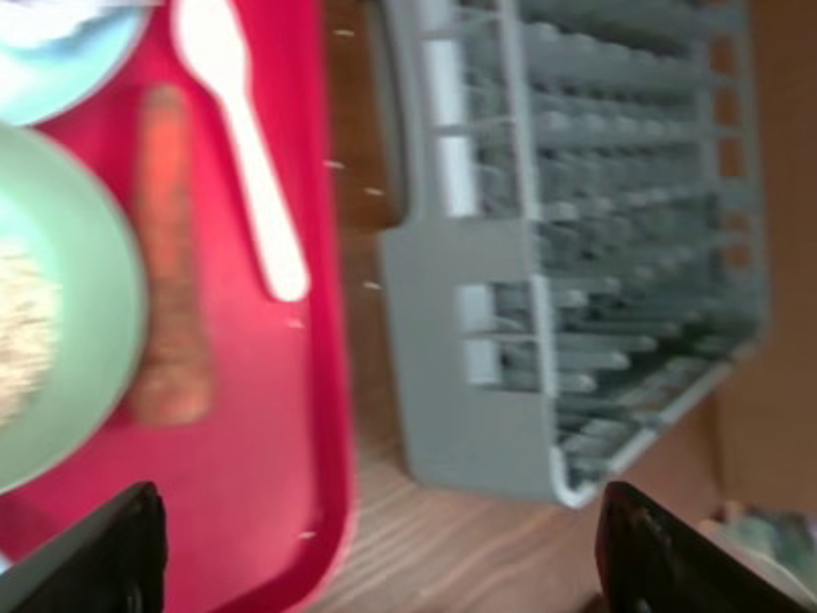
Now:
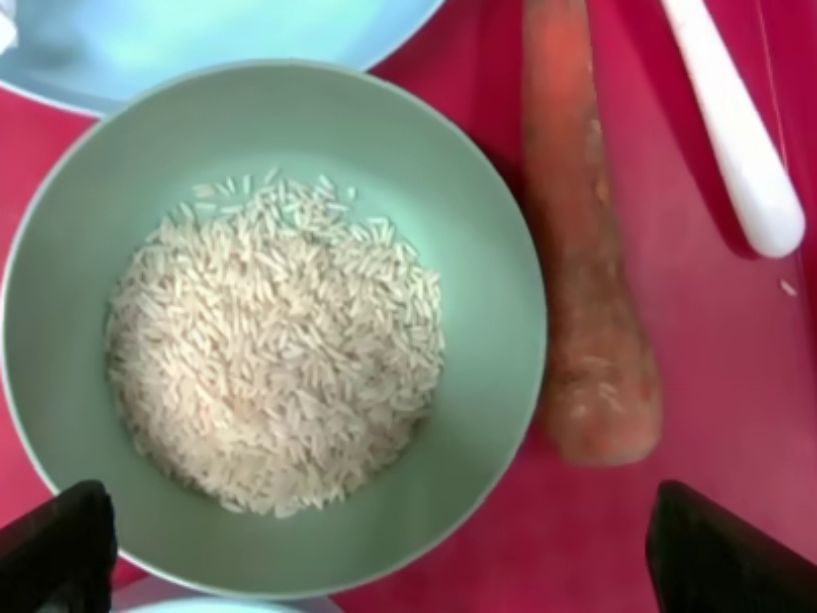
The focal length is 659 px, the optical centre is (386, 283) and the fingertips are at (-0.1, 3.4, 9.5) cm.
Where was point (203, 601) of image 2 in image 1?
out of view
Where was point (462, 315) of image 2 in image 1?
[78, 315]
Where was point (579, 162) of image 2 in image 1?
[171, 221]
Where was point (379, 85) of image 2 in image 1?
[31, 142]
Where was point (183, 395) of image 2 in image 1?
out of view
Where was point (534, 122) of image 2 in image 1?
[143, 188]
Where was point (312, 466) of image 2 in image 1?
out of view
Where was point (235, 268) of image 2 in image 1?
out of view
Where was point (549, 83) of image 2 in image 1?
[156, 165]
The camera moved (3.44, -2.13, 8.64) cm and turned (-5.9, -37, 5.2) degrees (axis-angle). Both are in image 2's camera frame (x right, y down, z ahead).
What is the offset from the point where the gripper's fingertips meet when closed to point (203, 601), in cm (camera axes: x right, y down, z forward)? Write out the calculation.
In image 1: out of view, so can't triangulate
Depth ≈ 14.3 cm
Right of the camera = (x - centre x) × depth / focal length = (203 - 386) × 14.3 / 659 = -4.0 cm
Down from the camera = (y - centre y) × depth / focal length = (601 - 283) × 14.3 / 659 = 6.9 cm
Offset = (right, down, depth) - fingertips = (-4.0, 6.9, 14.3) - (-0.1, 3.4, 9.5) = (-3.9, 3.5, 4.8) cm
Would the fingertips close on that exact spot? no
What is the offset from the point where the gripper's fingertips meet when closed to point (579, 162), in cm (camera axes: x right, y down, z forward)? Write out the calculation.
In image 1: (171, 221)
Lens distortion: small, but the parallax is too slight for a reliable depth
Depth ≈ 18.2 cm
Right of the camera = (x - centre x) × depth / focal length = (579 - 386) × 18.2 / 659 = 5.3 cm
Down from the camera = (y - centre y) × depth / focal length = (162 - 283) × 18.2 / 659 = -3.3 cm
Offset = (right, down, depth) - fingertips = (5.3, -3.3, 18.2) - (-0.1, 3.4, 9.5) = (5.4, -6.7, 8.7) cm
Would the fingertips close on that exact spot? no
